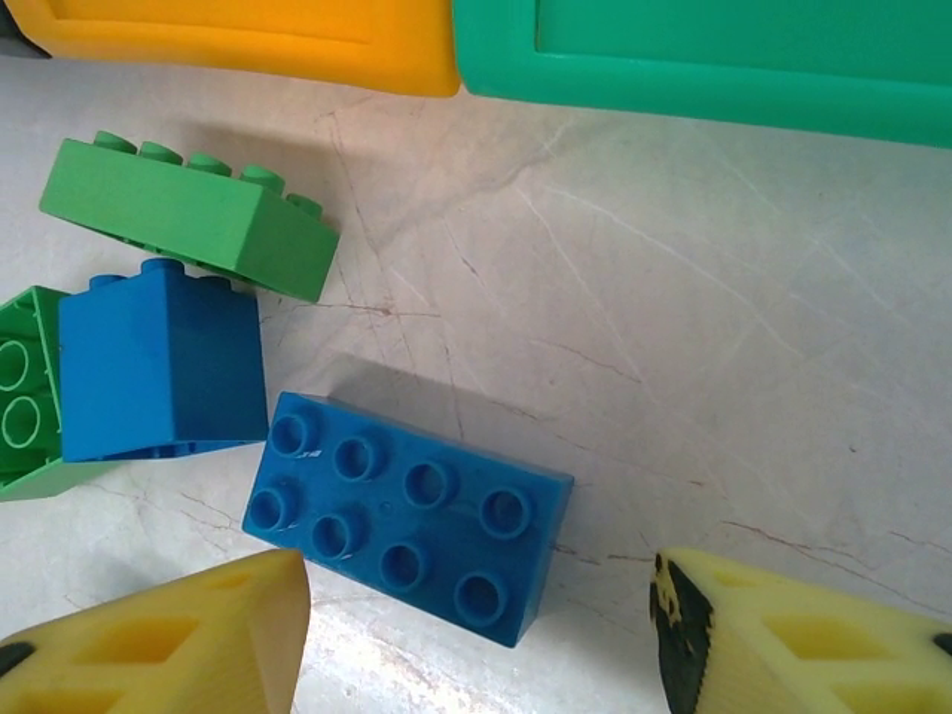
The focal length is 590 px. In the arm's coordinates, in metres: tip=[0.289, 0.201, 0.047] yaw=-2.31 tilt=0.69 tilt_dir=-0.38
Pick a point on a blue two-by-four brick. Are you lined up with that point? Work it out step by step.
Blue two-by-four brick: pixel (409, 512)
Going straight down, the gripper lands at: (501, 564)
Gap right in the image ≈ -0.019 m
Gap up in the image ≈ 0.009 m
Image right, in the arm's axes = (cos(yaw), sin(yaw)) = (cos(-2.31), sin(-2.31)) = (-0.674, -0.739)
Image up, in the arm's axes = (-sin(yaw), cos(yaw)) = (0.739, -0.674)
Move = gap right · image right + gap up · image up = -0.019 · (-0.674, -0.739) + 0.009 · (0.739, -0.674) = (0.019, 0.008) m
Target = tip + move = (0.289, 0.201) + (0.019, 0.008) = (0.308, 0.209) m
Distance to move = √(0.019² + 0.008²) = 0.021 m
Lined up (within 0.02 m)? 0.021 ≥ 0.02, so no
